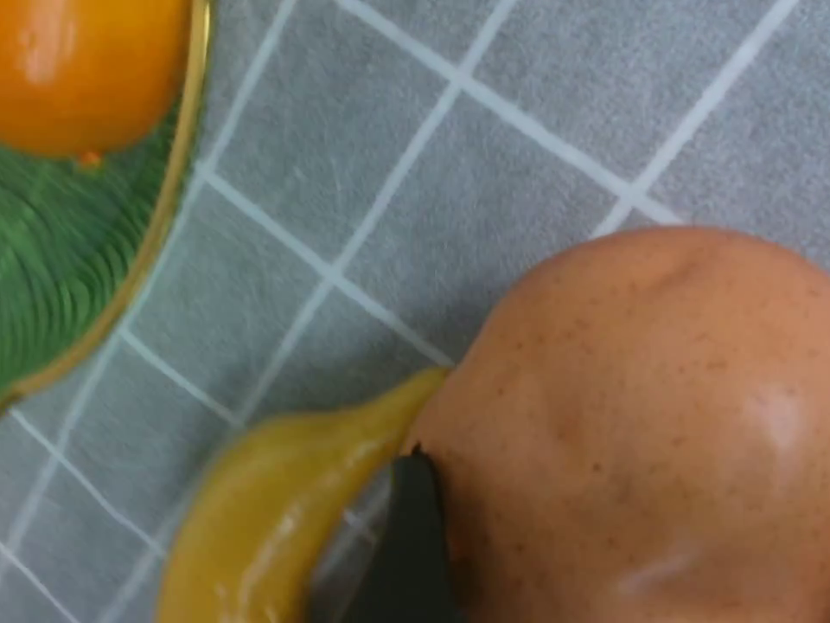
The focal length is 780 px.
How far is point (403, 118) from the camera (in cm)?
15.8
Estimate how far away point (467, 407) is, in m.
0.113
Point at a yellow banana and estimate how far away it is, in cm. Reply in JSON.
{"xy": [291, 474], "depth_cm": 16.4}
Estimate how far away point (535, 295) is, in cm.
11.3
